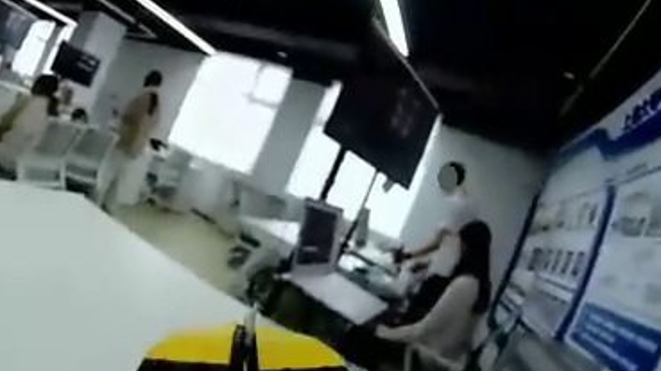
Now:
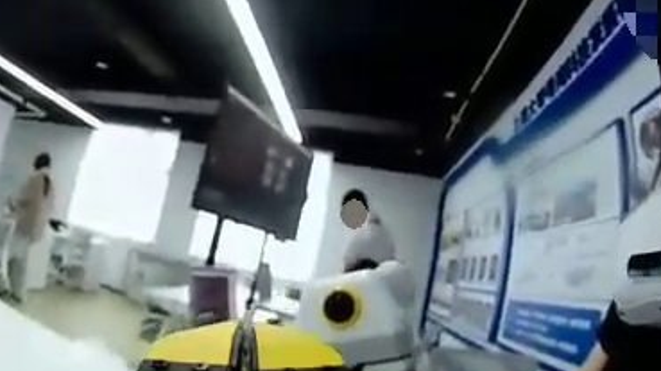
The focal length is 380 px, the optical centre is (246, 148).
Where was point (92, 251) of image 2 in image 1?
[188, 175]
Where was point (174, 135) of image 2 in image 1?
[286, 72]
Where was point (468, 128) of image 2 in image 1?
[580, 113]
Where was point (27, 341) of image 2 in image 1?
[123, 250]
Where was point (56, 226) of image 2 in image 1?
[156, 146]
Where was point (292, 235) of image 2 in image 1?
[407, 183]
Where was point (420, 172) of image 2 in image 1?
[526, 149]
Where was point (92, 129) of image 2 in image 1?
[204, 56]
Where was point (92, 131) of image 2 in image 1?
[204, 58]
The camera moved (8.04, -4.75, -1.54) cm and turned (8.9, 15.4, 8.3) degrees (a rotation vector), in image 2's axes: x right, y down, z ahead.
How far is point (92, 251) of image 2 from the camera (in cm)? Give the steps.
Same point in image 1: (188, 175)
Lens distortion: too large to triangulate
Estimated depth ≈ 471.6 cm
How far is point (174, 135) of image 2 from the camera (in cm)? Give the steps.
Same point in image 1: (286, 72)
Lens distortion: small
Without the rotation = (286, 72) rotated by (-8.9, -15.4, -8.3) degrees = (176, 134)
Shift in x = 176 - 174 = 2 px, too small to triangulate
Estimated depth ≈ 571.9 cm
